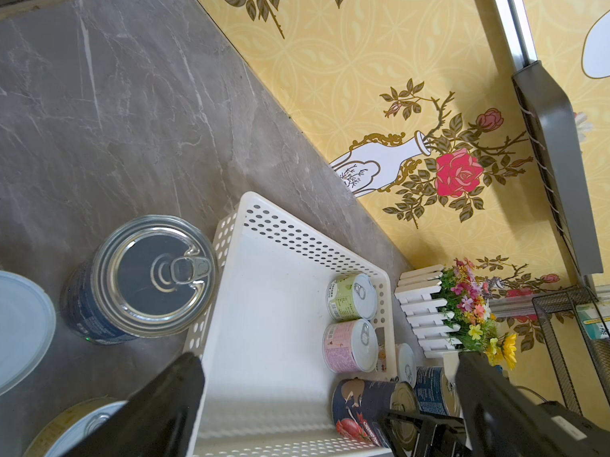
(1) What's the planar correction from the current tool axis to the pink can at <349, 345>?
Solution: Right by 0.038 m and down by 0.275 m.
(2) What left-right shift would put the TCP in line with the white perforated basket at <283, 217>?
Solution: Left by 0.059 m.
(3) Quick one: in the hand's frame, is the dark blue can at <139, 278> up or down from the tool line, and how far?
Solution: Down by 0.035 m.
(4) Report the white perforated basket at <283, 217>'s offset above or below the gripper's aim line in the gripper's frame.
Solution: Down by 0.086 m.
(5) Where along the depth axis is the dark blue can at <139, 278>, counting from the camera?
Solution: Around 0.191 m.
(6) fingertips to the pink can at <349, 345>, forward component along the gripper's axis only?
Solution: Around 0.231 m.
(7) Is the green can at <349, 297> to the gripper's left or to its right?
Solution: Right.
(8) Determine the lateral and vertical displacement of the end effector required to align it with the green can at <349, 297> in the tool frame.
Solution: Right by 0.042 m and down by 0.240 m.
